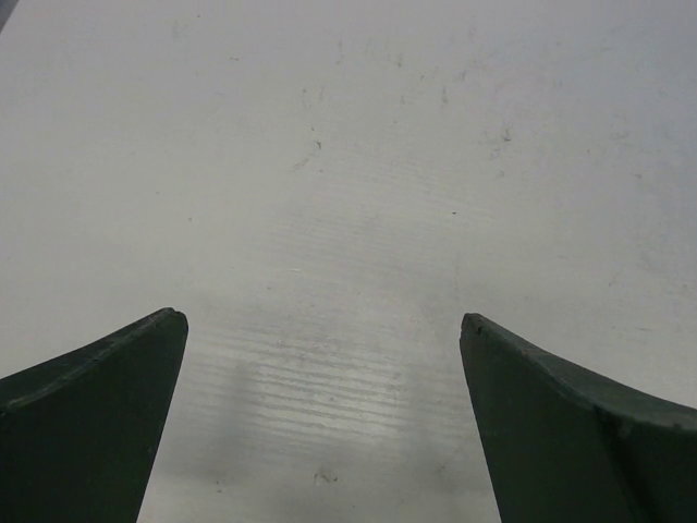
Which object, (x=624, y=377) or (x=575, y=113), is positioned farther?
(x=575, y=113)

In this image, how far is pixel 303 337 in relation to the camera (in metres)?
0.204

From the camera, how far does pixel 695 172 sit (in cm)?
23.8

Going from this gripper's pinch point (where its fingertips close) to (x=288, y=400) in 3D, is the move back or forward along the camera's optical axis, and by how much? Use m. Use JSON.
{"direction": "forward", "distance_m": 0.045}

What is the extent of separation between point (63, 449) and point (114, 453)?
21 millimetres

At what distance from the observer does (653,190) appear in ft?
0.767

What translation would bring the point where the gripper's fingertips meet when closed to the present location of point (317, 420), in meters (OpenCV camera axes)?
(-0.004, 0.046, 0.042)

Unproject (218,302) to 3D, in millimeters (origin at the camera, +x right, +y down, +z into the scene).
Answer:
(-58, 18, 208)

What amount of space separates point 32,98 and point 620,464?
0.300 metres

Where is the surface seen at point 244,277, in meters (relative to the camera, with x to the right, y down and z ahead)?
(-0.047, 0.007, 0.213)

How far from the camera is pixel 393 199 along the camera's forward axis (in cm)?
22.9

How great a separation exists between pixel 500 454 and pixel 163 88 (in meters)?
0.239

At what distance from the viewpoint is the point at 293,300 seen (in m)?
0.210

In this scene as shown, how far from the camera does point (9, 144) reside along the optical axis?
0.237m

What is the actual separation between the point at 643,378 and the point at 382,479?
0.118m

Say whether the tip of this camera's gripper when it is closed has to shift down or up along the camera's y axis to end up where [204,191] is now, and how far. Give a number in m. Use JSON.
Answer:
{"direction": "up", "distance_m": 0.053}

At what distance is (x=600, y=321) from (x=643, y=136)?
4.17 inches

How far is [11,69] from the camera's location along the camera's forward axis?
0.835 ft

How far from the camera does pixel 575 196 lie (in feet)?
0.760

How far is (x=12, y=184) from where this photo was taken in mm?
228

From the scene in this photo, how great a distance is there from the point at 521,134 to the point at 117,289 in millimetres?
211

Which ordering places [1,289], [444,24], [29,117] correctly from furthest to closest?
1. [444,24]
2. [29,117]
3. [1,289]

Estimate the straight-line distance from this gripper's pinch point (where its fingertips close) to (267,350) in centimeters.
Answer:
6.1

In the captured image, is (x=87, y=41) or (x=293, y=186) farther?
(x=87, y=41)

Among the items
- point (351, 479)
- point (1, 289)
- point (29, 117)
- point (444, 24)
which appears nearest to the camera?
point (351, 479)

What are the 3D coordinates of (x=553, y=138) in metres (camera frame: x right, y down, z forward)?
(0.105, -0.063, 0.244)

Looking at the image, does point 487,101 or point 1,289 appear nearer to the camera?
point 1,289
